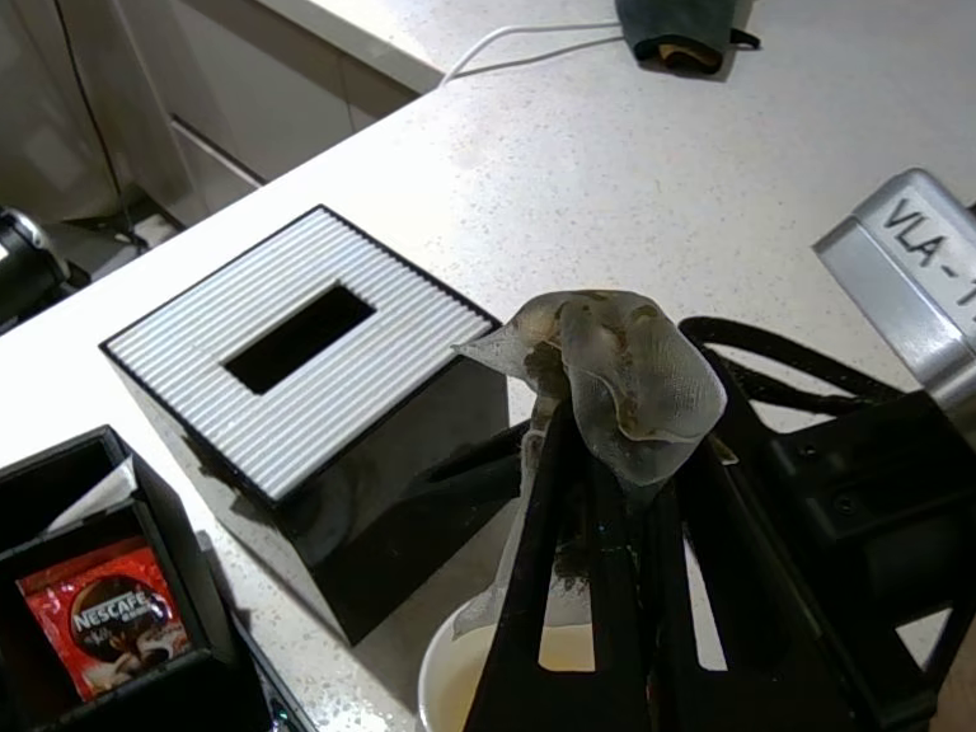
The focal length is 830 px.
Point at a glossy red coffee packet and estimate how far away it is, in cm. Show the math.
Location: (102, 604)
Edge pixels: (50, 641), (167, 586)
Size in the image = sqrt((167 - 50)^2 + (641 - 586)^2) = 129 px
Actual size: about 6.1 cm
Depth = focal length * actual size / size in the image = 830 * 6.1 / 129 = 39.2 cm
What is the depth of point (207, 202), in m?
1.471
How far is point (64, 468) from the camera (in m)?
0.393
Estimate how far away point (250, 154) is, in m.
1.191
